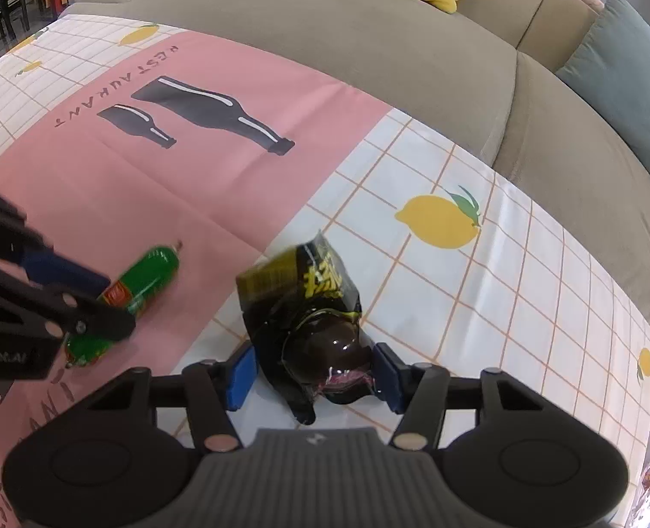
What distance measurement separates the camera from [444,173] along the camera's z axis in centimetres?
25.6

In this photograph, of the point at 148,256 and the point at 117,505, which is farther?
the point at 148,256

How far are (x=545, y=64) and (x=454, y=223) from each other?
0.798 m

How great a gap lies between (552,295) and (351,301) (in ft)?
0.667

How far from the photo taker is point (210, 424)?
0.060 meters

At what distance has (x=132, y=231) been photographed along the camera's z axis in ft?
0.582

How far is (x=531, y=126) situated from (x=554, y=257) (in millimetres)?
231

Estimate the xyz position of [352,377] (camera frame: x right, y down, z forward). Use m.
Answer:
(0.012, 0.047, 0.128)

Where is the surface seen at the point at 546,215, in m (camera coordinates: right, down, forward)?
(0.226, -0.051, 0.270)

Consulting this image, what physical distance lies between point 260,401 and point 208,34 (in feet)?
1.371

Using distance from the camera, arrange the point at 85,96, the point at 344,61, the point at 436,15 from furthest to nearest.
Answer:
the point at 436,15, the point at 344,61, the point at 85,96

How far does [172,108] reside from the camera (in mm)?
233

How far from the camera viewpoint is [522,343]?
0.647 feet

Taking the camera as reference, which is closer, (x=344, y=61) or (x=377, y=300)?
(x=377, y=300)

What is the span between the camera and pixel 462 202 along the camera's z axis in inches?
9.63

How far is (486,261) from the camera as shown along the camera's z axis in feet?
0.730

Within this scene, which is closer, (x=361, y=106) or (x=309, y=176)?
(x=309, y=176)

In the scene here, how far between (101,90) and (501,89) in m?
0.535

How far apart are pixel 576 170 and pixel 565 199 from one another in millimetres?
86

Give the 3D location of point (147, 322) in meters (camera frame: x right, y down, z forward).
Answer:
(-0.098, 0.032, 0.156)

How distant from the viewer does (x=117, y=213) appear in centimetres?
18.1

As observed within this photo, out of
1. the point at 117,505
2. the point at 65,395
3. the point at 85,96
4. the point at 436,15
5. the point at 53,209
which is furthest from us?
the point at 436,15

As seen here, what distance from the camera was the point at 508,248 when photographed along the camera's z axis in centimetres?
23.4
